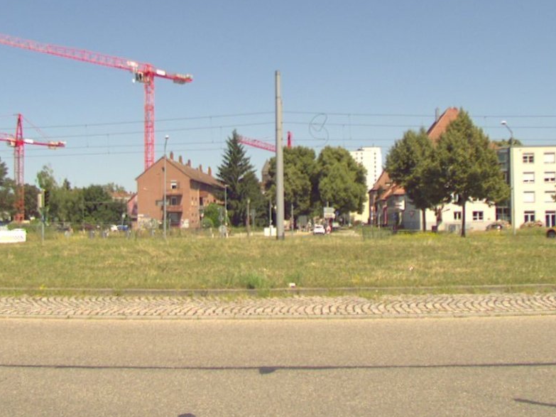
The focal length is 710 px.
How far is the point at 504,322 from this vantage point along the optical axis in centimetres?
951

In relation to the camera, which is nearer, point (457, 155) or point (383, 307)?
point (383, 307)

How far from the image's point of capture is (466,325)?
30.5 feet

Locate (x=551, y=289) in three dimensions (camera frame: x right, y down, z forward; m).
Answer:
(4.53, 1.31, 12.35)

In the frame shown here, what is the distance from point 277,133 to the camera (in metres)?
36.1

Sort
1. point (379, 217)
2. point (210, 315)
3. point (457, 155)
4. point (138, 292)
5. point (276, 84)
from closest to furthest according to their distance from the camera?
point (210, 315)
point (138, 292)
point (276, 84)
point (457, 155)
point (379, 217)

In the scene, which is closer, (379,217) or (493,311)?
(493,311)

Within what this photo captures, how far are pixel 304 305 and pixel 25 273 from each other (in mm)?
7019

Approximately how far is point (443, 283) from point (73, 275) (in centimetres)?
720

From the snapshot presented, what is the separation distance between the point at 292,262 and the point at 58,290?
6998mm

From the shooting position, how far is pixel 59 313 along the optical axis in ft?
32.5

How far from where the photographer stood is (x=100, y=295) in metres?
11.7

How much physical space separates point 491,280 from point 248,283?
14.4 feet

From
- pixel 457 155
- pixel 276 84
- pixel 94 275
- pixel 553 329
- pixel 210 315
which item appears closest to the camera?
pixel 553 329

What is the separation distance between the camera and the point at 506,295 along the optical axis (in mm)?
11867

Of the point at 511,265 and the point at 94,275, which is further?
the point at 511,265

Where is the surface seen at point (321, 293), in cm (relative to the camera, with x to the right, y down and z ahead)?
(68, 136, 1172)

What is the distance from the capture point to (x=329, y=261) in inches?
704

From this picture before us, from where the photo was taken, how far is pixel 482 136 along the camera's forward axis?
229 feet

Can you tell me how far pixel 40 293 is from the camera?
38.4ft

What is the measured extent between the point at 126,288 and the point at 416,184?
2763 inches

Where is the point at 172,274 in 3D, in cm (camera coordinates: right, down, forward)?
(-220, 132, 1447)

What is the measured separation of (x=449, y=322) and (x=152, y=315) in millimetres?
4001
